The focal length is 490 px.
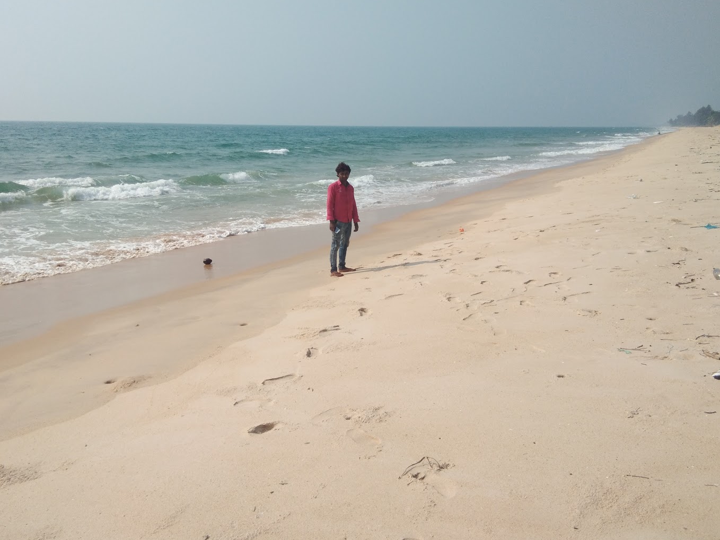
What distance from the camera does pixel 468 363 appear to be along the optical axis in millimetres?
3484

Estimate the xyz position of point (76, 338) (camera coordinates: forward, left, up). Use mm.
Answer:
(5021, 2996, -723)

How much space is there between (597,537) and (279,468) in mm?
1436

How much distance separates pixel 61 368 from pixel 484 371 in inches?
144

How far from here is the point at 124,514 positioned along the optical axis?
2.26 metres

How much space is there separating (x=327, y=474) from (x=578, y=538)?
1.11 metres

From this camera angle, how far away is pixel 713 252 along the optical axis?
528cm

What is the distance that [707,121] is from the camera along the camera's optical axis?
73.2 meters

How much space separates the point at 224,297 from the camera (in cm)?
617

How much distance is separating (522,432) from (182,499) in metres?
1.76

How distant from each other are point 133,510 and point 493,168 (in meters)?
25.3

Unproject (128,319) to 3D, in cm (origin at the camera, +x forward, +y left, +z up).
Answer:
(553, 269, -57)

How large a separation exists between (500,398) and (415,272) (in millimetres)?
3305

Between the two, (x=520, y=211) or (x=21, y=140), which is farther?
(x=21, y=140)

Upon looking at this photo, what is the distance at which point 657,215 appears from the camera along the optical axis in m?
7.52

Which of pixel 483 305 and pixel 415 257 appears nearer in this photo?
pixel 483 305

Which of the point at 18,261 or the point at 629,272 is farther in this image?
the point at 18,261

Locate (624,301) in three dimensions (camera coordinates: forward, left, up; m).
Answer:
(4.30, -2.28, -0.27)

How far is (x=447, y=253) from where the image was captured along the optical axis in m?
7.25

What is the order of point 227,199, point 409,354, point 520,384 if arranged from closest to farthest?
point 520,384, point 409,354, point 227,199

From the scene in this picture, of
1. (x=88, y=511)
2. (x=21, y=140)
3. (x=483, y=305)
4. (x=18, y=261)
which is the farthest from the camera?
(x=21, y=140)

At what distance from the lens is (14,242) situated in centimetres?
902

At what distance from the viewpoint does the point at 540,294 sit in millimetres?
4703
